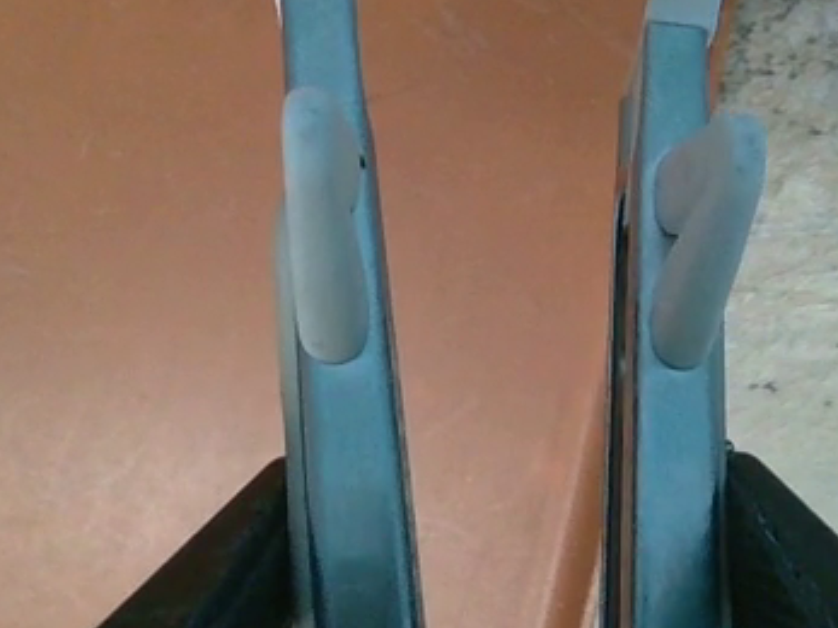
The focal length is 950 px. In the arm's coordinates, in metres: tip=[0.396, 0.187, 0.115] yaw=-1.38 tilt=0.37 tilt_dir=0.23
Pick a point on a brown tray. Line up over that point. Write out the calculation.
Brown tray: at (6, 78)
Going straight down, the gripper lands at: (521, 282)
Gap right in the picture: about -0.106 m
Gap up in the picture: about 0.043 m
Picture right, in the arm's axes = (cos(yaw), sin(yaw)) = (cos(-1.38), sin(-1.38)) = (0.190, -0.982)
Picture up, in the arm's axes = (-sin(yaw), cos(yaw)) = (0.982, 0.190)
Move = gap right * picture right + gap up * picture up = -0.106 * (0.190, -0.982) + 0.043 * (0.982, 0.190) = (0.022, 0.112) m
New position = tip + move = (0.396, 0.187) + (0.022, 0.112) = (0.418, 0.299) m
Distance to move = sqrt(0.022^2 + 0.112^2) = 0.114 m
Lined up before moving (within 0.02 m)? 0.114 >= 0.02, so no
